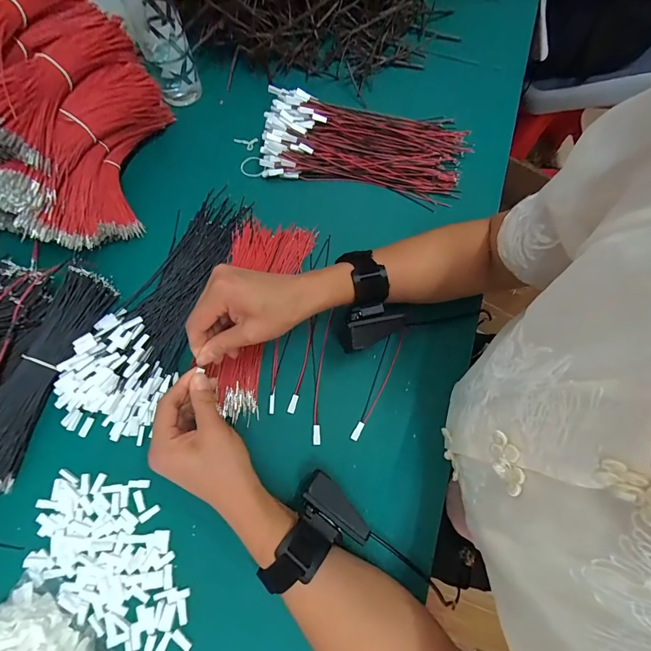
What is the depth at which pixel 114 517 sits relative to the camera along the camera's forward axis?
34.6 cm

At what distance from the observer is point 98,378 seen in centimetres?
36.2

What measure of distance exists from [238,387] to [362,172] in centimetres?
32.1

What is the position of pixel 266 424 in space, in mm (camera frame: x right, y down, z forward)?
(-61, 104, 376)

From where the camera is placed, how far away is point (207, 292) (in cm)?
30.6

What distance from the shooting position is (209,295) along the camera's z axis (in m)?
0.304

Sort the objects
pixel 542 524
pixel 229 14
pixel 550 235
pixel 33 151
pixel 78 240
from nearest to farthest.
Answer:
1. pixel 542 524
2. pixel 550 235
3. pixel 33 151
4. pixel 78 240
5. pixel 229 14

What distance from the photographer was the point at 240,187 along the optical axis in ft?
1.868

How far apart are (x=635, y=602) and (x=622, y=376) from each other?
109 millimetres

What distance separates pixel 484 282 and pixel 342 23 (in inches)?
17.95

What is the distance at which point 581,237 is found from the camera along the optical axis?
9.72 inches

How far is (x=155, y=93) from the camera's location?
45.5cm

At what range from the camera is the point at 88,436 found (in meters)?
0.369

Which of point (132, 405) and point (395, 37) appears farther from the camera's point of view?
point (395, 37)

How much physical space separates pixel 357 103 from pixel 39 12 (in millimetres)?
392

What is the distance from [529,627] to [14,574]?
0.426 m

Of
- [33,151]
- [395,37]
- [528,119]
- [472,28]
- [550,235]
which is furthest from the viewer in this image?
[528,119]

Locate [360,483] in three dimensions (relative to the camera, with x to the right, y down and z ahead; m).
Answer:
(0.035, 0.159, 0.360)

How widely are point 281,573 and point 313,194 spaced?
469 millimetres

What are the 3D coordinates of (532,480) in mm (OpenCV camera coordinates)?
(135, 101, 235)

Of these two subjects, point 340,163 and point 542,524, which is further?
point 340,163

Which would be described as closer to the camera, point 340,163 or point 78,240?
point 78,240

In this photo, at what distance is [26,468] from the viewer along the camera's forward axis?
360 mm
